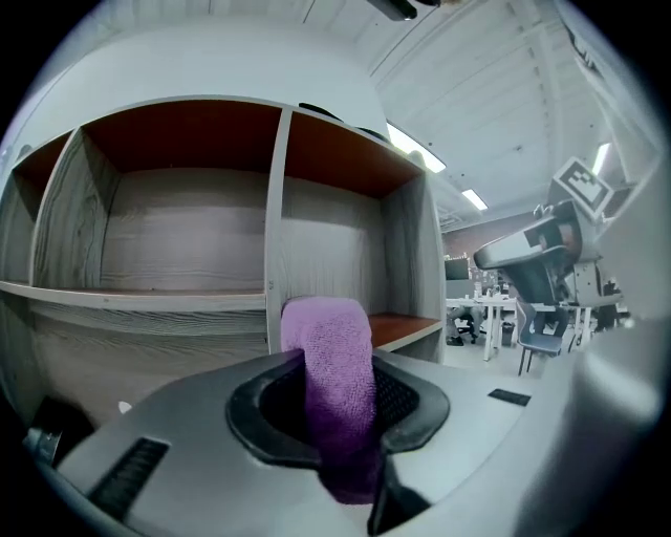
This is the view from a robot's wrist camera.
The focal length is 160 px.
(1) What's the distance to point (x=345, y=157) from the camera position?
Solution: Roughly 22.5 cm from the viewpoint.
(2) Which sits further from the lens, point (x=235, y=168) or point (x=303, y=344)?
Solution: Point (x=235, y=168), by depth.
(3) Estimate the camera's range to point (x=222, y=140).
Solution: I'd say 15.6 cm.
(4) Guess how far point (x=435, y=170) is from the lens.
Solution: About 170.3 cm.
(5) What's the distance to point (x=272, y=228) from the camera position?
Solution: Somewhere near 11.8 cm.
